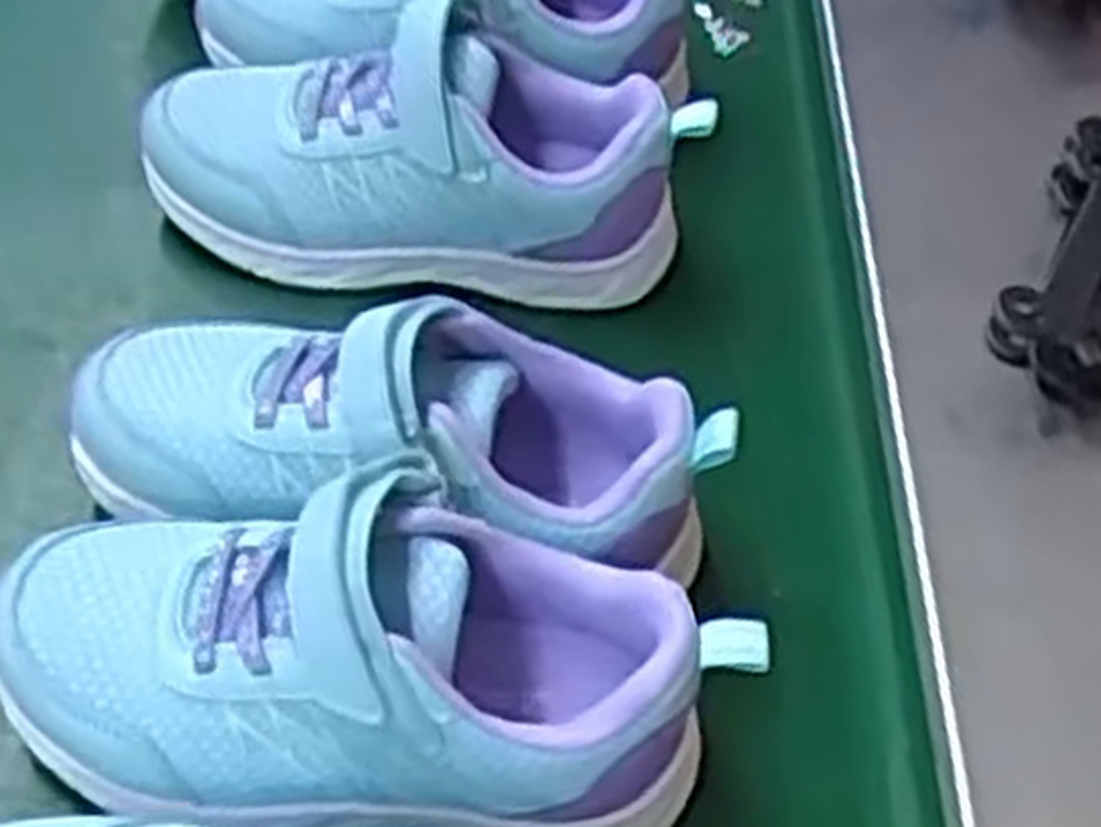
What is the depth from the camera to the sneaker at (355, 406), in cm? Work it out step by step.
Opposite edges: (76, 371), (735, 455)
Actual size across the line of sight ≈ 18.8 cm
Apparent size = √((735 − 76)² + (455 − 371)²) = 664 px
Focal length ≈ 1540 px
Depth = focal length × actual size / apparent size = 1540 × 18.8 / 664 = 43.6 cm
